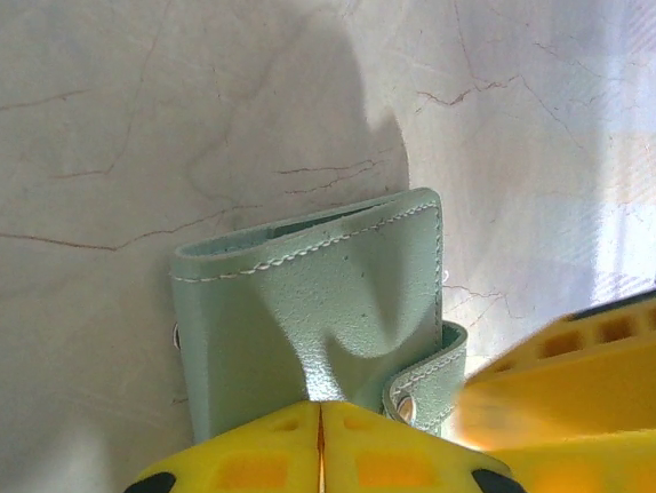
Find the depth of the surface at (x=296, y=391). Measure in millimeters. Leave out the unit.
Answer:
86
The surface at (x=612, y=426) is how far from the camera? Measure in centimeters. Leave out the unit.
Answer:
10.0
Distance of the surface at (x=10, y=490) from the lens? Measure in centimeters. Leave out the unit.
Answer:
6.4
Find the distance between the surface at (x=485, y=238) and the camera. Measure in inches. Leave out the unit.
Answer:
6.6
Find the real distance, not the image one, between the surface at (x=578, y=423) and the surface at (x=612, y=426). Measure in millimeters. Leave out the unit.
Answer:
6
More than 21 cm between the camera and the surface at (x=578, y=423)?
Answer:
No
